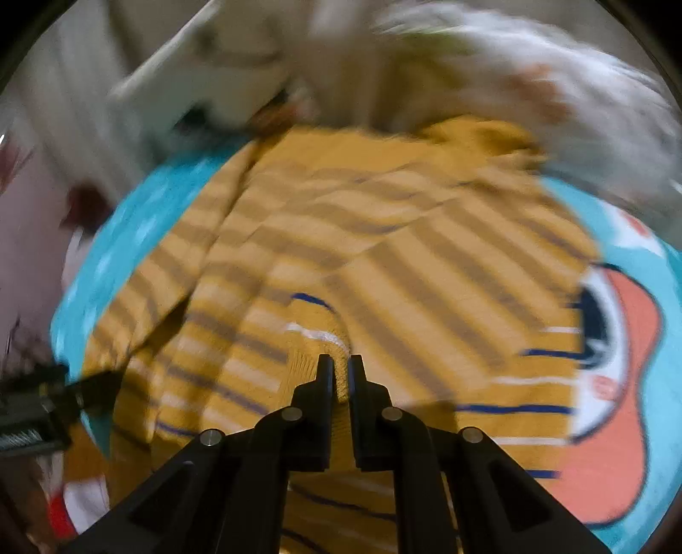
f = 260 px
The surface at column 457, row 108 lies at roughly 0.239 meters from the camera.
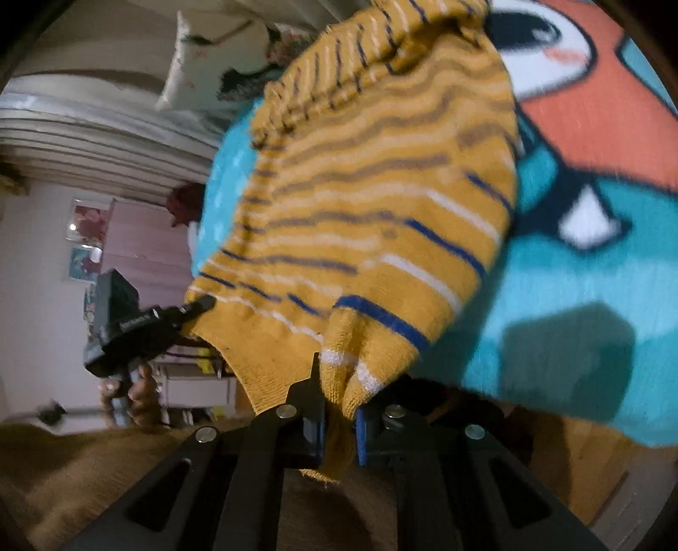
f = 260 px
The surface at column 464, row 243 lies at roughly 0.100 meters from the camera.
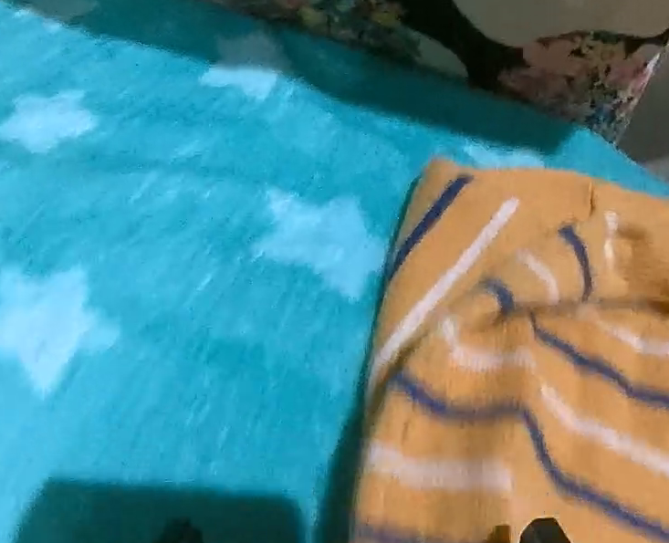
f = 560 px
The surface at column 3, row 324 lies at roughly 0.182 meters from the camera.
